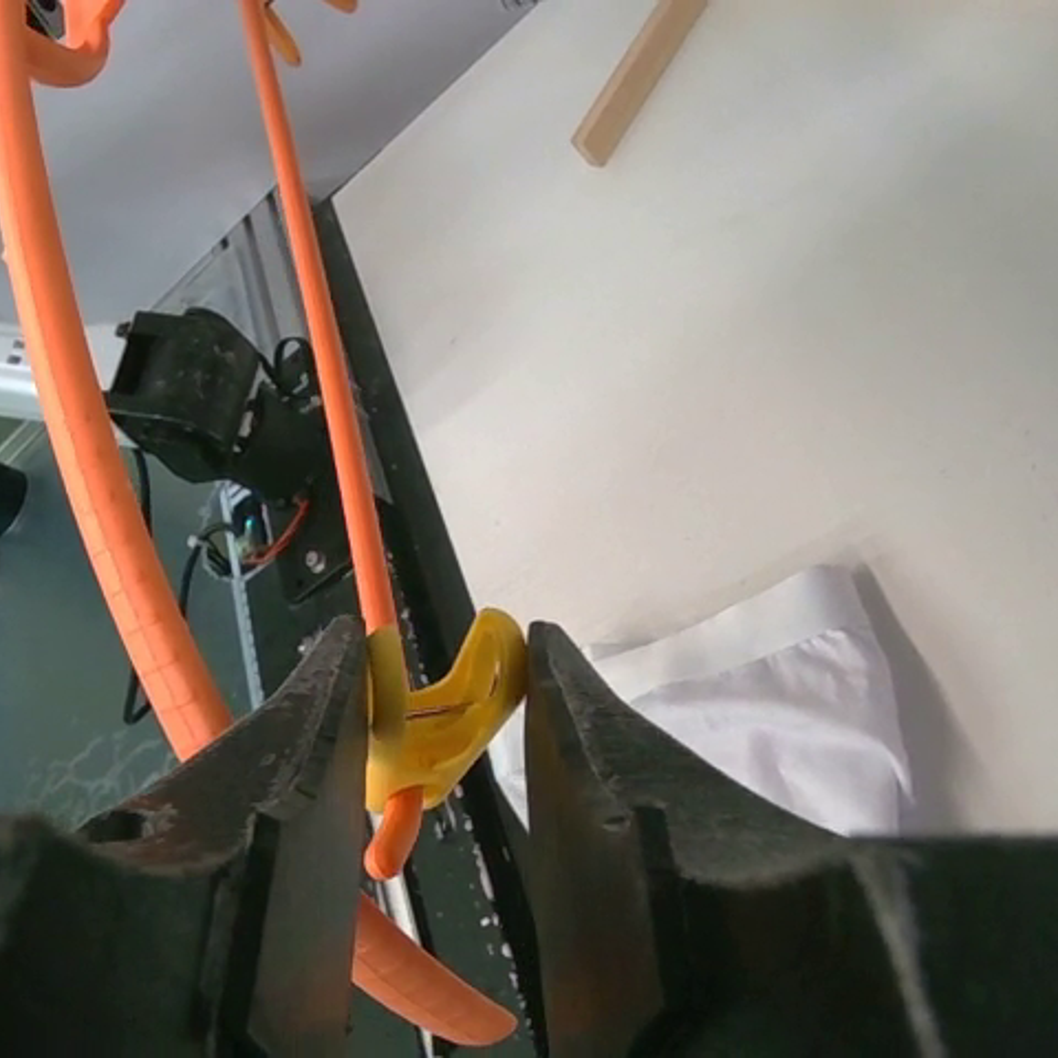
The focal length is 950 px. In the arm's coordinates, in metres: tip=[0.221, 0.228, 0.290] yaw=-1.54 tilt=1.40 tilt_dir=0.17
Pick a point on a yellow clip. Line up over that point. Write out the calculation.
Yellow clip: at (437, 721)
Spot straight below the gripper: (931, 840)
Gap right in the picture ≈ 0.003 m
Gap up in the picture ≈ -0.015 m (as if seen from straight overhead; perspective puts the point's pixel above the landing spot)
Picture right, in the arm's axes = (cos(yaw), sin(yaw)) = (cos(-1.54), sin(-1.54)) = (0.031, -1.000)
Picture up, in the arm's axes = (-sin(yaw), cos(yaw)) = (1.000, 0.031)
Move = gap right × picture right + gap up × picture up = 0.003 × (0.031, -1.000) + (-0.015) × (1.000, 0.031) = (-0.015, -0.003) m
Goal = tip + move = (0.221, 0.228) + (-0.015, -0.003) = (0.206, 0.225) m
Distance to move = √((-0.015)² + (-0.003)²) = 0.015 m
Lined up already (within 0.02 m)? 0.015 < 0.02, so yes
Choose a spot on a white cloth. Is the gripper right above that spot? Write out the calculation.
White cloth: at (761, 684)
Spot straight below the gripper: (931, 840)
Gap right in the picture ≈ -0.043 m
Gap up in the picture ≈ 0.059 m
Picture right, in the arm's axes = (cos(yaw), sin(yaw)) = (cos(-1.54), sin(-1.54)) = (0.031, -1.000)
Picture up, in the arm's axes = (-sin(yaw), cos(yaw)) = (1.000, 0.031)
Move = gap right × picture right + gap up × picture up = -0.043 × (0.031, -1.000) + 0.059 × (1.000, 0.031) = (0.058, 0.045) m
Goal = tip + move = (0.221, 0.228) + (0.058, 0.045) = (0.279, 0.273) m
Distance to move = √(0.058² + 0.045²) = 0.073 m
Lined up (within 0.02 m)? 0.073 ≥ 0.02, so no
